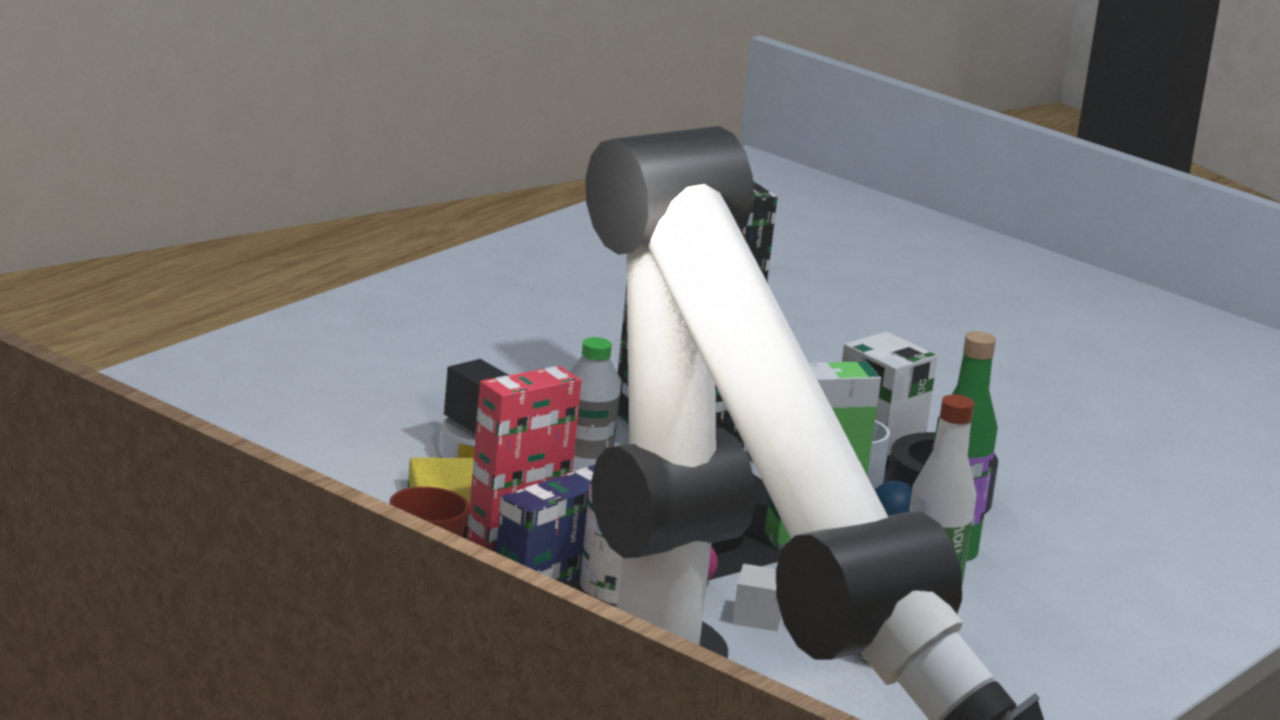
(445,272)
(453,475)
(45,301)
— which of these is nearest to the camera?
(453,475)

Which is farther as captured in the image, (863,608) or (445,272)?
(445,272)

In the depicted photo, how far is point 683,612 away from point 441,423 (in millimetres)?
529

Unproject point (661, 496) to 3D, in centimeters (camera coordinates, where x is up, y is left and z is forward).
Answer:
(-11.8, -1.9, 278.0)

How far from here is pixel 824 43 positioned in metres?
6.690

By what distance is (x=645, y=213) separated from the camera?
8.921 ft

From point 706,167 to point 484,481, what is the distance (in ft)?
1.531

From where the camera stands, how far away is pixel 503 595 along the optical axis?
2615 mm

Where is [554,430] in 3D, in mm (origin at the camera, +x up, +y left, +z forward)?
(-67, 82, 3067)

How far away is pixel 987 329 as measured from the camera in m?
3.764

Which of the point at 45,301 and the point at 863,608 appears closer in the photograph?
the point at 863,608

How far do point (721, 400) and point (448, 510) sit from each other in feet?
1.193

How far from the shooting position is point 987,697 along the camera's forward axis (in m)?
2.467

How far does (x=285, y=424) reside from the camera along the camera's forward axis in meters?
3.332

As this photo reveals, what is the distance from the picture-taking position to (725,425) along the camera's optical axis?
328.2cm

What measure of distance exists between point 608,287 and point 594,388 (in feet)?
1.700

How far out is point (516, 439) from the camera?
304.2 cm
